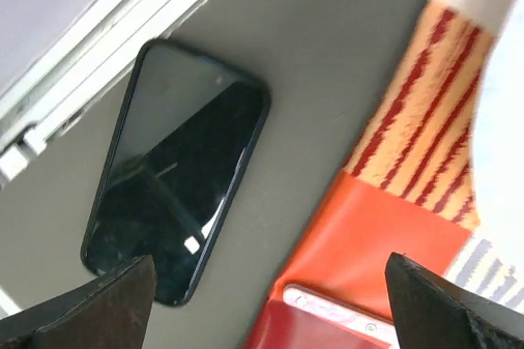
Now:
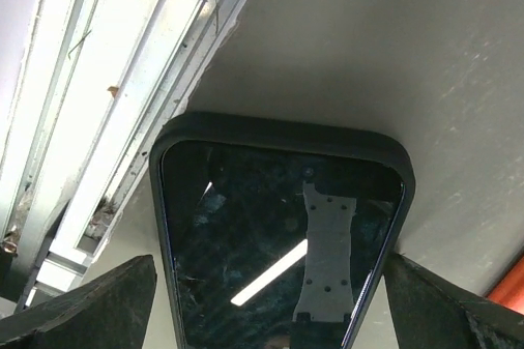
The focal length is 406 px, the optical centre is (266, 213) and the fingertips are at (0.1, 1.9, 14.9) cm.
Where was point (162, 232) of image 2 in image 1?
[119, 118]
